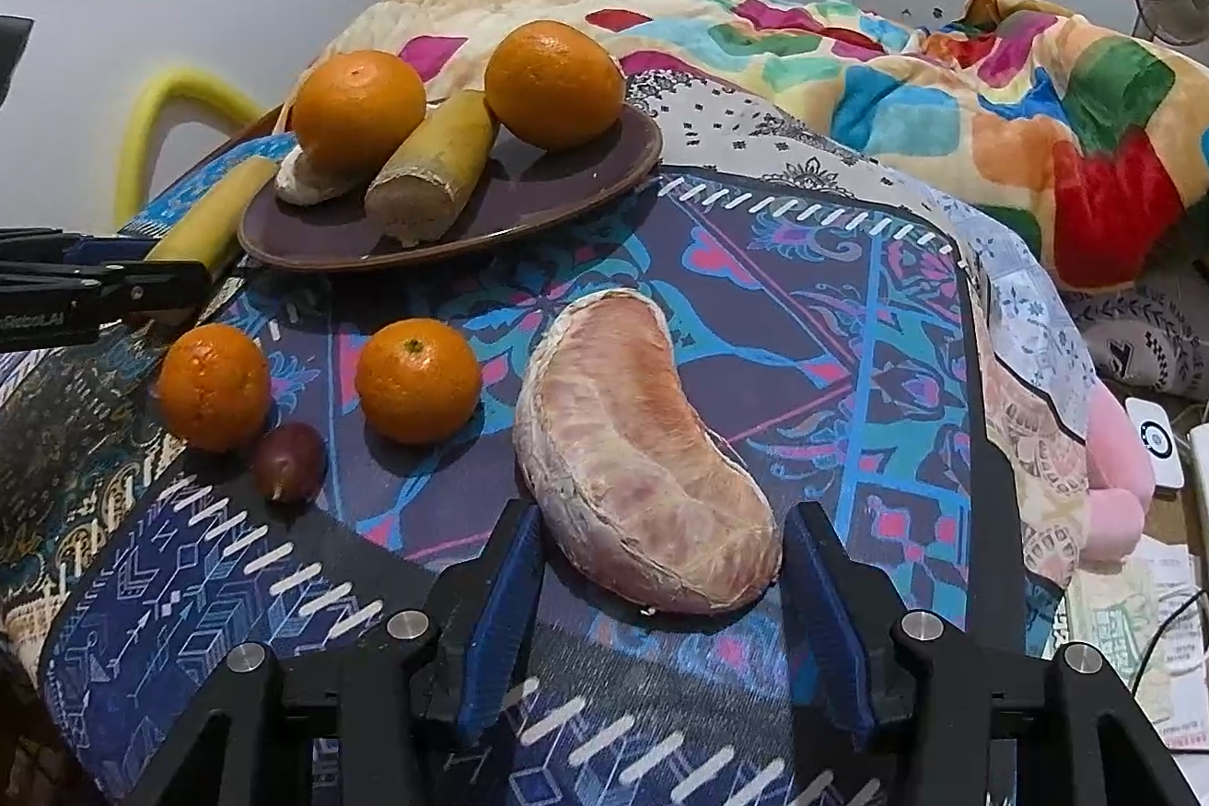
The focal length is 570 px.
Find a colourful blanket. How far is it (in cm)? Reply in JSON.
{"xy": [999, 110], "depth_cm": 45.0}
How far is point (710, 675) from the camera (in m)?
0.10
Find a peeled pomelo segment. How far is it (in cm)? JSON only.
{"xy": [645, 455], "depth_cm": 11.3}
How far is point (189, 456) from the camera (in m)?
0.13
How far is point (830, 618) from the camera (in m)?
0.08
